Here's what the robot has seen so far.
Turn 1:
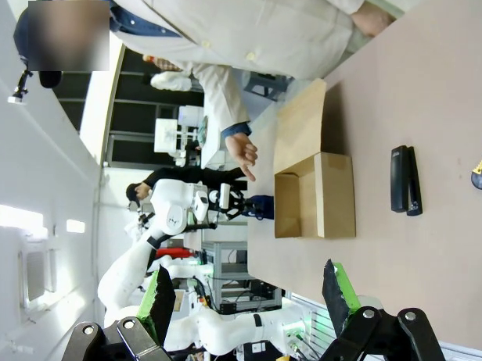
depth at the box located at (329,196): 22 inches.
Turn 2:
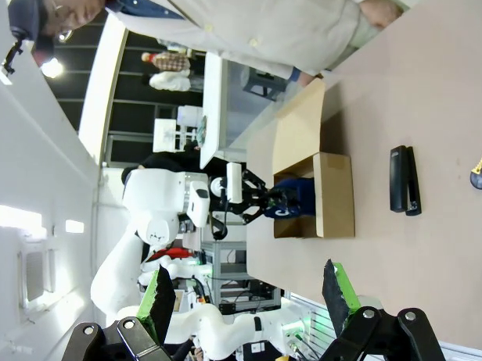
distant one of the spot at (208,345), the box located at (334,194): The spot at (208,345).
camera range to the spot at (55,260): 119 inches.
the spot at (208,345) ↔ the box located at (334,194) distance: 26 inches.
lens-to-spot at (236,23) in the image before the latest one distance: 23 inches.
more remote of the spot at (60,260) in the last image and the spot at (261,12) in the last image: The spot at (60,260) in the last image.
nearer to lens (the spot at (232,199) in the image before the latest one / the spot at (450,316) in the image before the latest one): The spot at (450,316) in the image before the latest one.
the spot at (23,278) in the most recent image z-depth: 80 inches.
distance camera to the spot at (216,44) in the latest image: 27 inches.
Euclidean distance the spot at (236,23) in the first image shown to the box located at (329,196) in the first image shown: 17 inches.
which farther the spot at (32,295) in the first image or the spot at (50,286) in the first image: The spot at (50,286) in the first image.
